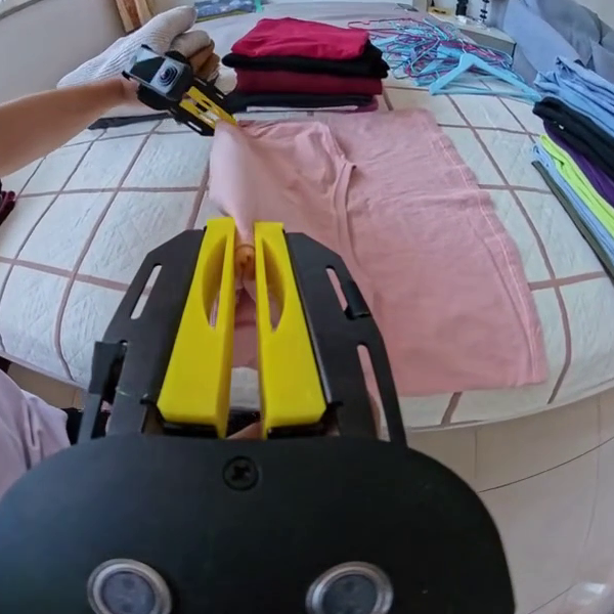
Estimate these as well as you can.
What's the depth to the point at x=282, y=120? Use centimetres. I'd say 50.5 cm.
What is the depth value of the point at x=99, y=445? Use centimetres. Around 4.5 cm.
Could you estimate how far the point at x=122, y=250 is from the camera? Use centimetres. It's 36.8 cm away.
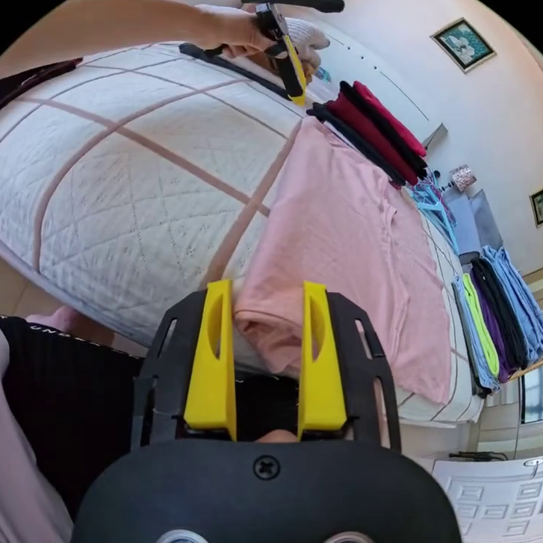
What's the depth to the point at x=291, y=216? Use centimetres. I'd say 21.5 cm.
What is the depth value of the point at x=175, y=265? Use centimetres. Around 16.1 cm.
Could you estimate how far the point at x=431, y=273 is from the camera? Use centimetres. It's 41.1 cm away.
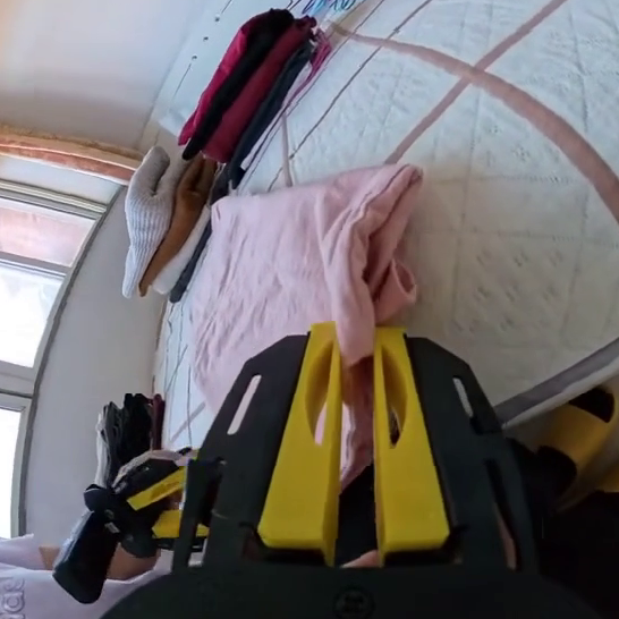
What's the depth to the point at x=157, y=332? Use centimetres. I'd say 144.3 cm.
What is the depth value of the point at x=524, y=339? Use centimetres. Around 14.6 cm.
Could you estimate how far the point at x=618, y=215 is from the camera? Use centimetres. It's 10.1 cm away.
